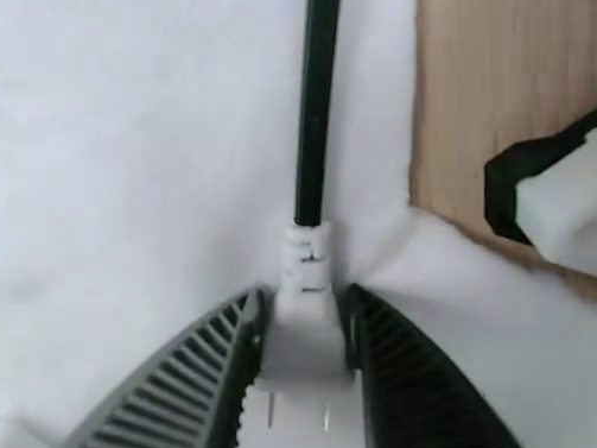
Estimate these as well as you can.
### how far between the white two-prong plug seen at [297, 342] and pixel [224, 70]
A: 8.7 cm
B: 6.0 cm
B

### Estimate the camera's range to the white two-prong plug seen at [297, 342].
A: 17.4 cm
B: 11.9 cm
B

### Is pixel [27, 316] more in the foreground than pixel [224, 70]?
A: Yes
B: No
B

### Say the depth of pixel [16, 266].
A: 11.7 cm
B: 25.6 cm
C: 5.4 cm
A

### Compute the norm of the vector from pixel [240, 279] to pixel [305, 33].
A: 3.7 cm
B: 5.6 cm
B

### Distance of pixel [286, 156] from the lens?
A: 5.6 cm
B: 20.8 cm
C: 10.8 cm
C

### How far is pixel [286, 156] away from pixel [16, 266]?
A: 3.6 cm
B: 6.3 cm
C: 11.0 cm
B

